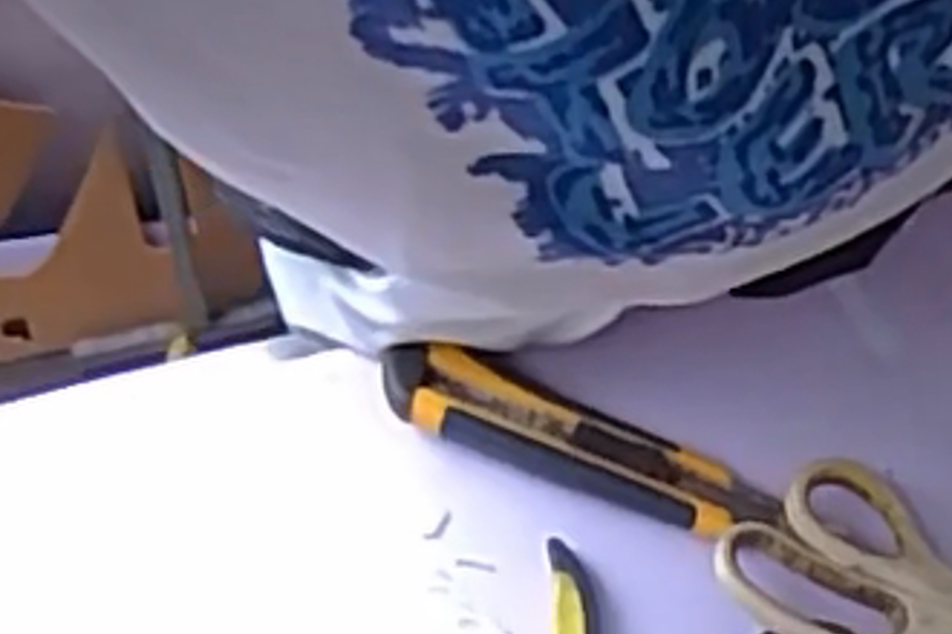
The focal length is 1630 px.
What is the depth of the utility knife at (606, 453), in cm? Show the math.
Edges: (381, 364), (783, 521)
Real span across the view ≈ 15.4 cm
Apparent span = √((783 − 381)² + (521 − 364)²) = 432 px
Distance from the camera = focal length × real span / apparent span = 1630 × 15.4 / 432 = 58.1 cm
